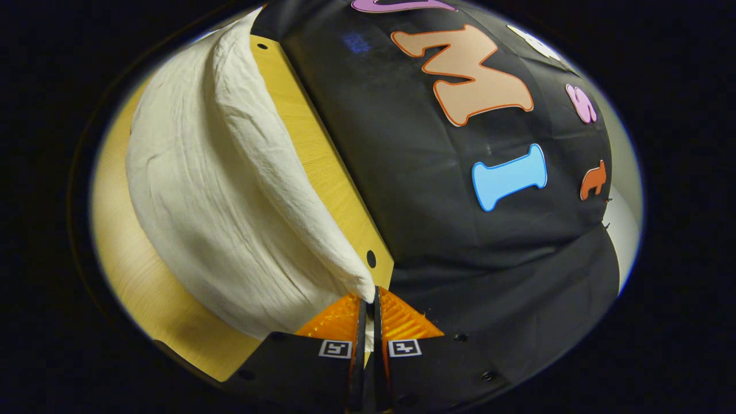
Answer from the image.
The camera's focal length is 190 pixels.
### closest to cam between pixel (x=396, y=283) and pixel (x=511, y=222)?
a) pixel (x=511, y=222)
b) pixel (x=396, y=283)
a

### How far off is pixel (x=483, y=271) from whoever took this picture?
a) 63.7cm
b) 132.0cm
a

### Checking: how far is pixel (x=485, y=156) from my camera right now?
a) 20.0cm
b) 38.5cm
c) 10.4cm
b

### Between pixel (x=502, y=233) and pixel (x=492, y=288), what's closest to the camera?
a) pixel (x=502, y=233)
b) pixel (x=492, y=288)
a

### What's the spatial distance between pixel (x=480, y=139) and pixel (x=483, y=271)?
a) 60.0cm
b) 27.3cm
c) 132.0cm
a

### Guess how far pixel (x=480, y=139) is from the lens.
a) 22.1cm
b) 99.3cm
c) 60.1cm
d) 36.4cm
d

